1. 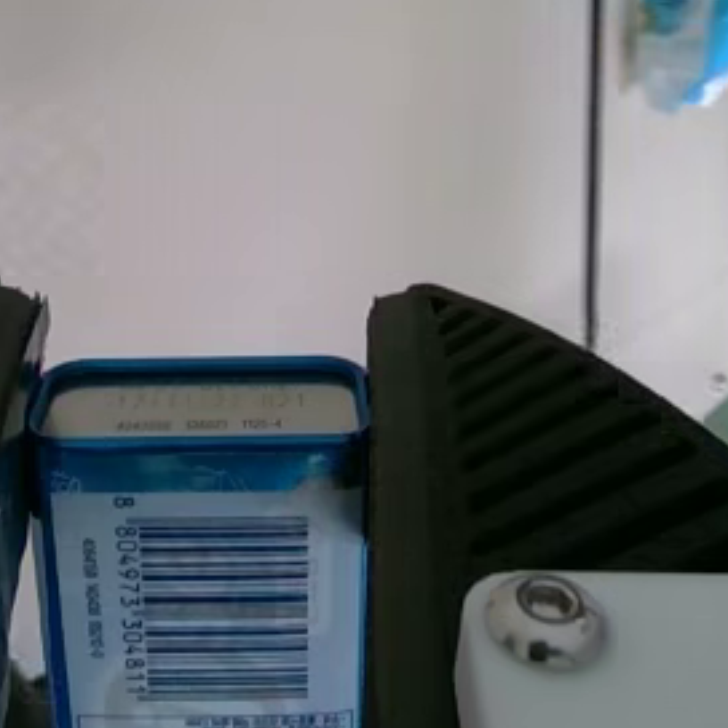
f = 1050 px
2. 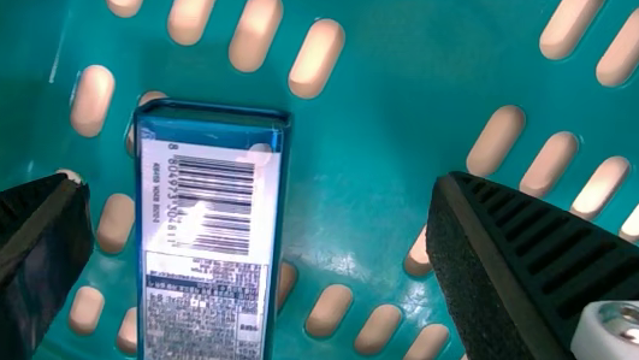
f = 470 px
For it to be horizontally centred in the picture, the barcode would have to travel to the right.
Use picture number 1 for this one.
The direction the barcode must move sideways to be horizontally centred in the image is right.
